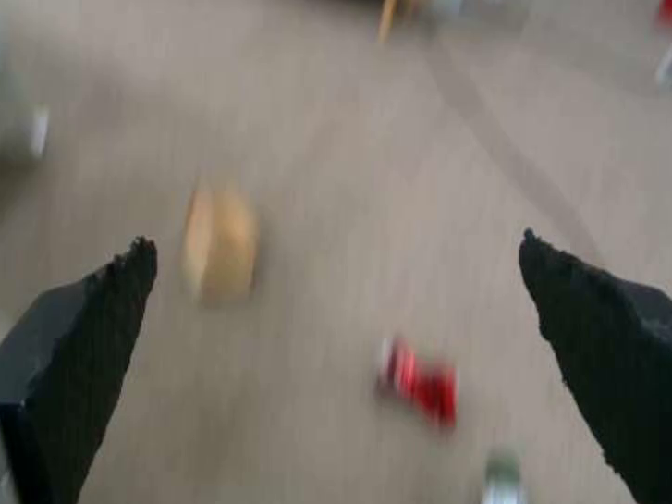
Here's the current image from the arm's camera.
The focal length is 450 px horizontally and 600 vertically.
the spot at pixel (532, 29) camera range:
138.2 cm
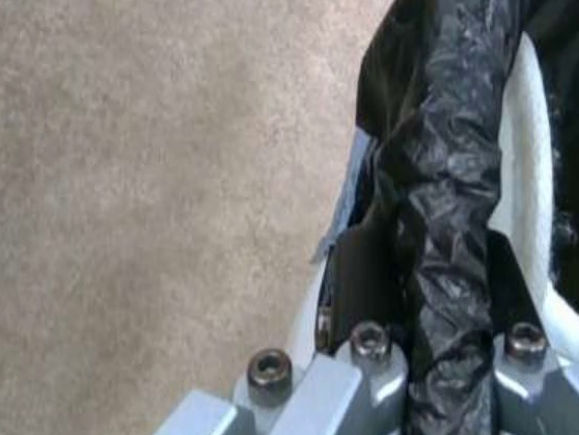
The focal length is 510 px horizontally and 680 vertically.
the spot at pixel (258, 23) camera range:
55.5 cm
